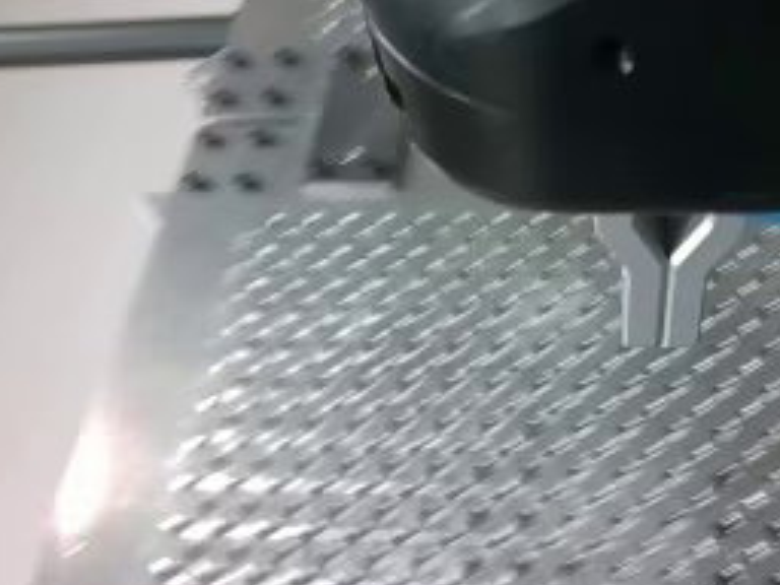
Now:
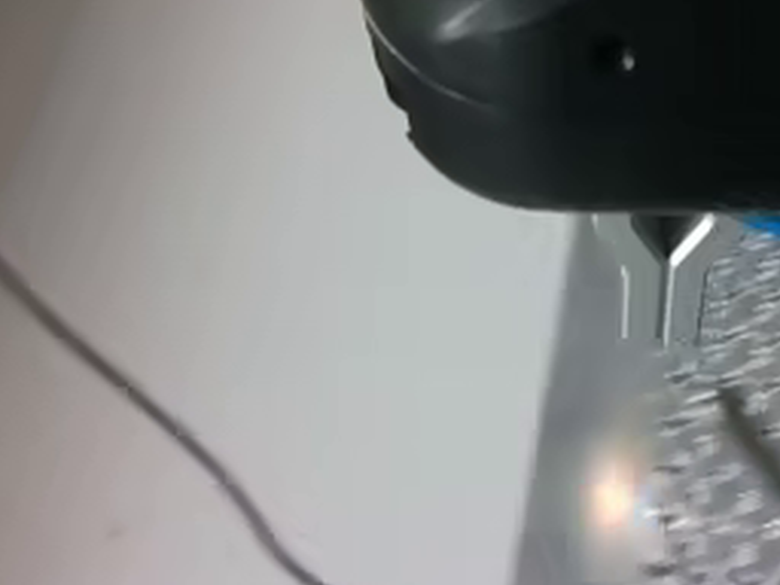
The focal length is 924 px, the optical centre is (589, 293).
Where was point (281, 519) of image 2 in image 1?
out of view
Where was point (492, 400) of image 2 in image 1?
out of view
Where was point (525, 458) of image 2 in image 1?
out of view
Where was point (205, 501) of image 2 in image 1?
out of view
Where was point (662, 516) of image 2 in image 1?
out of view
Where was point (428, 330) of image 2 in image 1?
out of view
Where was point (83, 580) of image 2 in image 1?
out of view
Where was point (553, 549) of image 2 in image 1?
out of view
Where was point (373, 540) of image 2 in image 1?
out of view
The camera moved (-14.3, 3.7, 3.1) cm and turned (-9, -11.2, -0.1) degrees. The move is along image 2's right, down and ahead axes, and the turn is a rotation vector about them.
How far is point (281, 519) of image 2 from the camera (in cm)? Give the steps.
Same point in image 1: out of view, so can't triangulate
Depth by eye ≈ 43.3 cm
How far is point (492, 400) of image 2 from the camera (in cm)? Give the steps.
Same point in image 1: out of view, so can't triangulate
Depth by eye ≈ 41.7 cm
